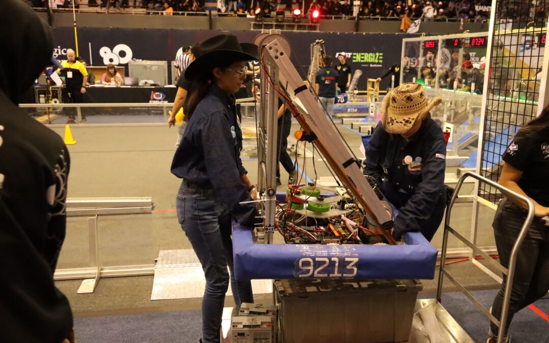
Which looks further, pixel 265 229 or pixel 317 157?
pixel 317 157

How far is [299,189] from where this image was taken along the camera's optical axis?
104 inches

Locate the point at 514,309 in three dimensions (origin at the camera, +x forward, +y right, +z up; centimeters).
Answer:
(265, 138, -79)

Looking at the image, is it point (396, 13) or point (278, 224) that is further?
point (396, 13)

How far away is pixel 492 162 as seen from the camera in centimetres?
398

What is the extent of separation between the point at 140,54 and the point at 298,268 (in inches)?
639

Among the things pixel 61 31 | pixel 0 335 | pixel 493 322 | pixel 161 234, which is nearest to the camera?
pixel 0 335

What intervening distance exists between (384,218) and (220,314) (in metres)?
1.08

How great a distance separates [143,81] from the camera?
43.0ft

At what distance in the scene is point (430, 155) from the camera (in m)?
2.44

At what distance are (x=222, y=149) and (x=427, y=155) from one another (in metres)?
1.10

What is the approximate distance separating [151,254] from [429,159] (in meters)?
2.56

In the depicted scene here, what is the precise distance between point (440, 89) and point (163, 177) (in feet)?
17.3

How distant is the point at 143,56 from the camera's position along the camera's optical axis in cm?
1670

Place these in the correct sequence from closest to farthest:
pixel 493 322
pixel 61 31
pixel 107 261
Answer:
pixel 493 322
pixel 107 261
pixel 61 31

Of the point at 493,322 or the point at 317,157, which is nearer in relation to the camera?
the point at 493,322

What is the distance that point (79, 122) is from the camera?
7664 mm

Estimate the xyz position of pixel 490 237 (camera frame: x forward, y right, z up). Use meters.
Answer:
(4.64, 2.18, -0.66)

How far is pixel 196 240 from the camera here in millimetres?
2422

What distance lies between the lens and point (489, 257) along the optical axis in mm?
2416

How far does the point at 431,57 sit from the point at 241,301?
24.8 ft

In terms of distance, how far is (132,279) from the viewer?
381 cm

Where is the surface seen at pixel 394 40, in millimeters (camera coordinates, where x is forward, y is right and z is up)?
(17953, 4672, 5098)
